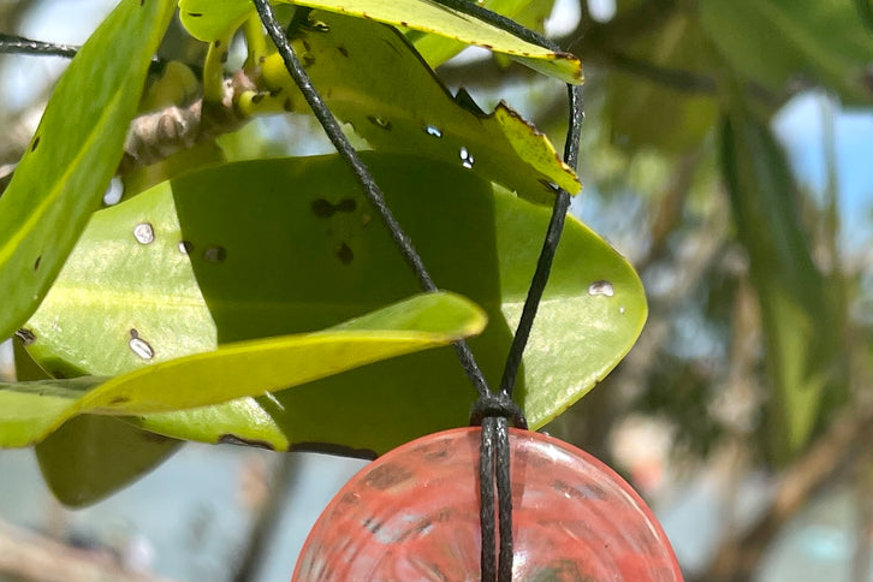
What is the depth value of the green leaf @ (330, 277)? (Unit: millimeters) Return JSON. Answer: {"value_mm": 222}
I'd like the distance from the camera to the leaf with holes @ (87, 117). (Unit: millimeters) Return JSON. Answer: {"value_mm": 186}
